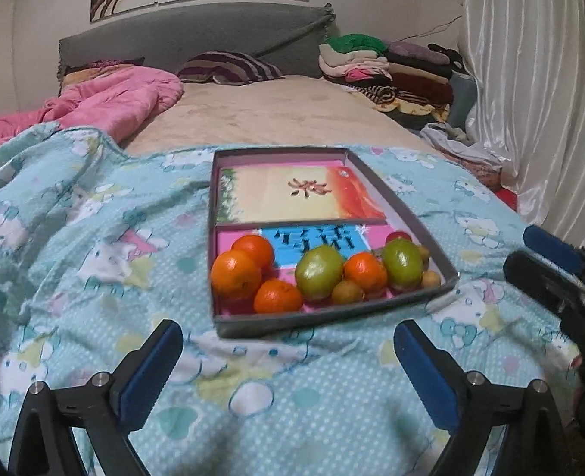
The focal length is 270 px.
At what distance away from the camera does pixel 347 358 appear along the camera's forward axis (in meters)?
0.182

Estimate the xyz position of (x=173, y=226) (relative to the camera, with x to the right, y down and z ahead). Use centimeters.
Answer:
(-13.3, -1.3, 27.7)

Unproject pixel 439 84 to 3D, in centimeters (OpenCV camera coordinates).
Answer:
(99.7, -105.3, 137.8)

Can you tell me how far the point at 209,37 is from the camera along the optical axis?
1.412 meters

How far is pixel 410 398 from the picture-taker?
15.7 centimetres

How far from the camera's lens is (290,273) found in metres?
0.247

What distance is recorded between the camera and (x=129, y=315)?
18.9 cm

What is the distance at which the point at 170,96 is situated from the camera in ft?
2.761

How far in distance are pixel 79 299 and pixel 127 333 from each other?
0.242ft

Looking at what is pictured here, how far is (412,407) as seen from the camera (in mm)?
152

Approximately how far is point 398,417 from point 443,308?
0.115 meters

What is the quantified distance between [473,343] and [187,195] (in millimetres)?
366

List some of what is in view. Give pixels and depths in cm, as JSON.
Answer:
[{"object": "shallow box", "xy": [404, 221], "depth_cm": 30.8}, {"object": "blue patterned blanket", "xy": [77, 247], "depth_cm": 21.7}]

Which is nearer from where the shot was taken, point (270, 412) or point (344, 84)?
point (270, 412)

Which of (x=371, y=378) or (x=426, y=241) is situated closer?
(x=371, y=378)

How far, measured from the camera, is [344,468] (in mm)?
120

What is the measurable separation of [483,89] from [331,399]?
197.9cm

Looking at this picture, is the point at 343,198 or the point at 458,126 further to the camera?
the point at 458,126
